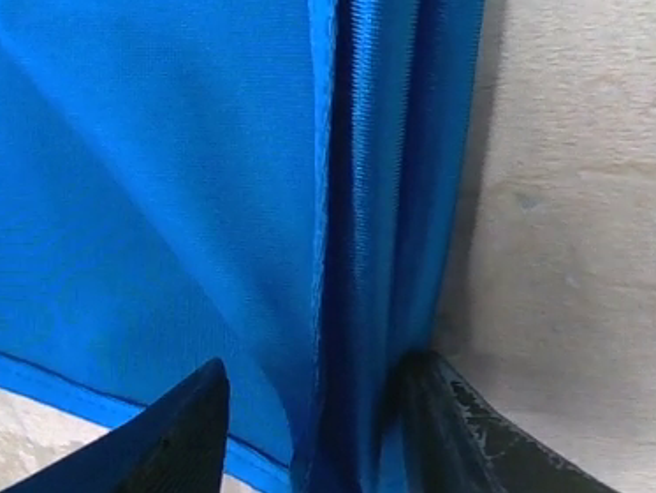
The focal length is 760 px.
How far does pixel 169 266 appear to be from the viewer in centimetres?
16.5

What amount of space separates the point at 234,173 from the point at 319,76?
0.028m

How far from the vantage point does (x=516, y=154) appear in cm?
12.6

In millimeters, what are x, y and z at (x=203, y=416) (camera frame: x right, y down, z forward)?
(-20, 28, 124)

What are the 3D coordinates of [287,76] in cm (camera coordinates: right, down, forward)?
(-0.7, -3.1, 13.8)

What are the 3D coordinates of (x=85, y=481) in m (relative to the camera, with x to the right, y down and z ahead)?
(-0.028, 0.027, 0.089)

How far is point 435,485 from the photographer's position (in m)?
0.132

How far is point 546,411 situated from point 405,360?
29 millimetres

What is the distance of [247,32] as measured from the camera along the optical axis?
0.454 feet

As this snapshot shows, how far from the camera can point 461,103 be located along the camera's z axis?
0.410 ft

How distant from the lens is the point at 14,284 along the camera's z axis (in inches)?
7.44

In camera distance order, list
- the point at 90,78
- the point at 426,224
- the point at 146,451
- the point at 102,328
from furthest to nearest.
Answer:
the point at 102,328 > the point at 90,78 > the point at 426,224 > the point at 146,451

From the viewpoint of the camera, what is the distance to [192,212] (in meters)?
0.156

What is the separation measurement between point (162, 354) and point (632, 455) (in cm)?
10.3

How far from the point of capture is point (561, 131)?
0.122 meters

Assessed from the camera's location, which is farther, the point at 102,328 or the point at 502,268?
the point at 102,328

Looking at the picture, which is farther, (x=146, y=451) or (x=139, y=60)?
(x=139, y=60)

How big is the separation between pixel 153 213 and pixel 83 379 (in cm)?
5.5

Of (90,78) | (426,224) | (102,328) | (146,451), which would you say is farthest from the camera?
(102,328)

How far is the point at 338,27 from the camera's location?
124 mm

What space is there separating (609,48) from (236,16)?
65mm

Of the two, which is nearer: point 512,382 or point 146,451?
point 146,451

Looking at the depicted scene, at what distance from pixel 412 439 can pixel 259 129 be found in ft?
0.213
